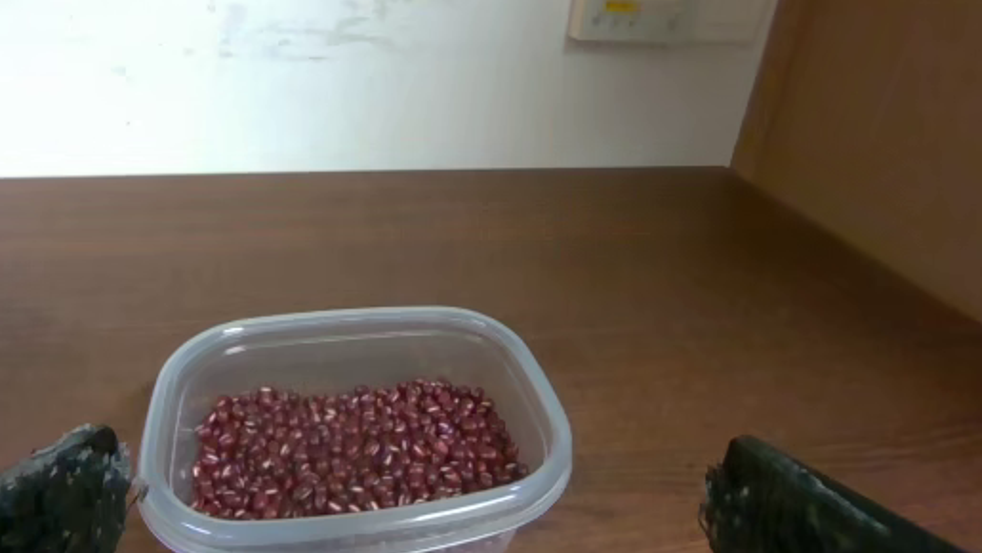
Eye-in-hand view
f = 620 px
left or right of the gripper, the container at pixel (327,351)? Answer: Left.
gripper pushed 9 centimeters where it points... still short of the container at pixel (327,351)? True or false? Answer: True.
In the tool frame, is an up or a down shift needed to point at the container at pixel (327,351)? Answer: Down.
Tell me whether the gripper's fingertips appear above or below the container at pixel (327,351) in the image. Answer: Below.
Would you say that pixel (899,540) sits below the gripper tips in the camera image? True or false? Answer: True.
